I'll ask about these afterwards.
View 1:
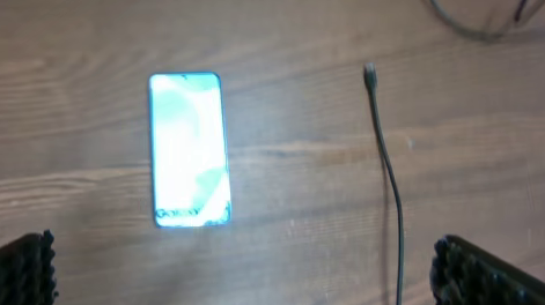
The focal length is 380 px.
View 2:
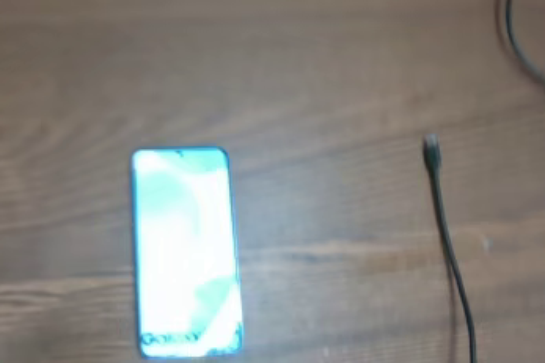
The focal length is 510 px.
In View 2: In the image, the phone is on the left.
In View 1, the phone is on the left.
